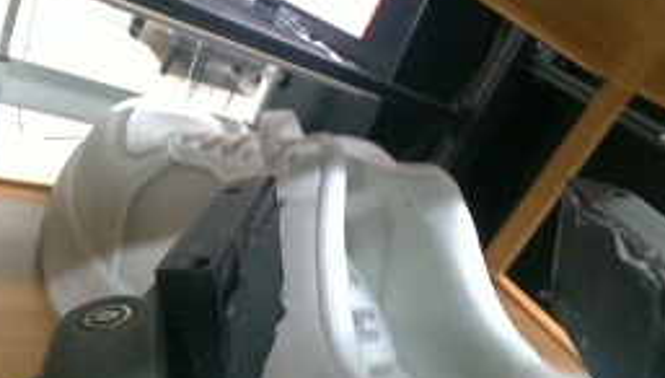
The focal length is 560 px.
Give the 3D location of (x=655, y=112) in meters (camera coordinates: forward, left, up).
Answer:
(1.187, -0.714, 0.170)

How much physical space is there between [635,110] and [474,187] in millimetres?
461

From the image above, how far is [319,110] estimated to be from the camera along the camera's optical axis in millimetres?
1894

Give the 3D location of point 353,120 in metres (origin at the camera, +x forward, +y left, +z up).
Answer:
(1.792, -0.071, 0.214)

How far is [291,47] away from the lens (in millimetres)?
1255

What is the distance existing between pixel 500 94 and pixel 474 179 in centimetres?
24.0

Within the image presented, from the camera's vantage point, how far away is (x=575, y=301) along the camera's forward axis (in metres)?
0.102

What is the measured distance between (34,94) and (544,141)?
1393 millimetres

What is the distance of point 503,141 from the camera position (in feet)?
4.931

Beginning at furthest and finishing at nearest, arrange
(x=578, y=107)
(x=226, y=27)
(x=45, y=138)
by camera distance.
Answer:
(x=45, y=138), (x=578, y=107), (x=226, y=27)

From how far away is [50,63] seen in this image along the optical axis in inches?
65.90

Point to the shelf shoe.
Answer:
(381,306)

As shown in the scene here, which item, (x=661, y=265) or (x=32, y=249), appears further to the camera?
(x=32, y=249)

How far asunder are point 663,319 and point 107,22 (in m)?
2.249

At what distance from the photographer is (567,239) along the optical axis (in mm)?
105

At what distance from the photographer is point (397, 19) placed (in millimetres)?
1595

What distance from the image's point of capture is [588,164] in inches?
50.25

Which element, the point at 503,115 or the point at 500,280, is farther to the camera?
the point at 503,115
